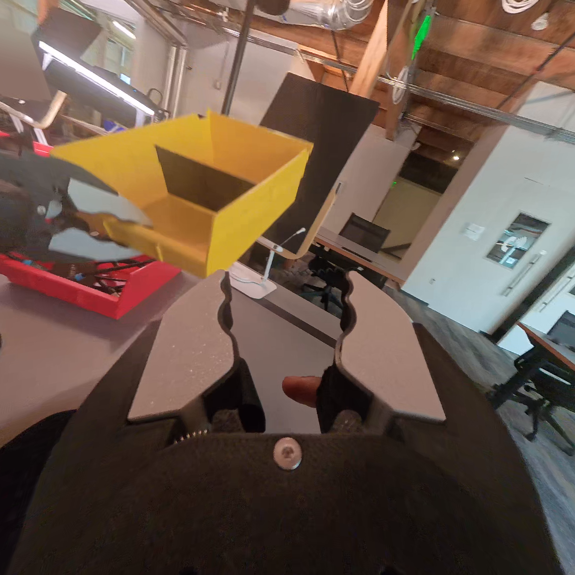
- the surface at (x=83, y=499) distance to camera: 4.6 cm
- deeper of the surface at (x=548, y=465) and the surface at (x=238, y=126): the surface at (x=548, y=465)
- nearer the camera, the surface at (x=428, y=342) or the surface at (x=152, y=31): the surface at (x=428, y=342)
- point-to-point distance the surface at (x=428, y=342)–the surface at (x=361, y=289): 3.6 cm
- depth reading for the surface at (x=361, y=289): 10.9 cm
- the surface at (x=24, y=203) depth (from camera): 15.5 cm
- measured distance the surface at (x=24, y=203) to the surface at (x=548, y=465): 297.3 cm
